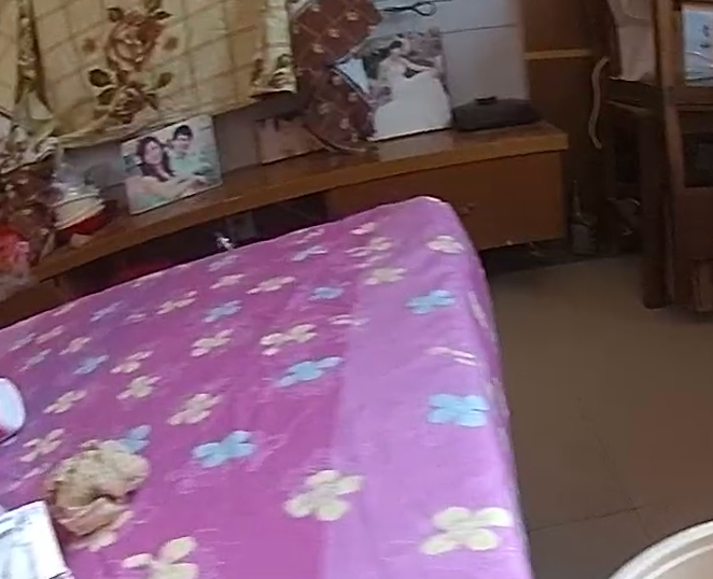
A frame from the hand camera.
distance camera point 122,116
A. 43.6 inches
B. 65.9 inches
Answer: B
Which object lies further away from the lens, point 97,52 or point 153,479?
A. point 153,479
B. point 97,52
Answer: B
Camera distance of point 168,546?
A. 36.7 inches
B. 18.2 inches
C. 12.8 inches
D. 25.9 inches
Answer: C
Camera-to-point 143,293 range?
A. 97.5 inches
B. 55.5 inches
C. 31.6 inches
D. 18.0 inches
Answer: C
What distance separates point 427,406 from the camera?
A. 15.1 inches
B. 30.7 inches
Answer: A
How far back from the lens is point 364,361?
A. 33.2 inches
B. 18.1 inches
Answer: B
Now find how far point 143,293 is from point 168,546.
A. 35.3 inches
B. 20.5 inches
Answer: B
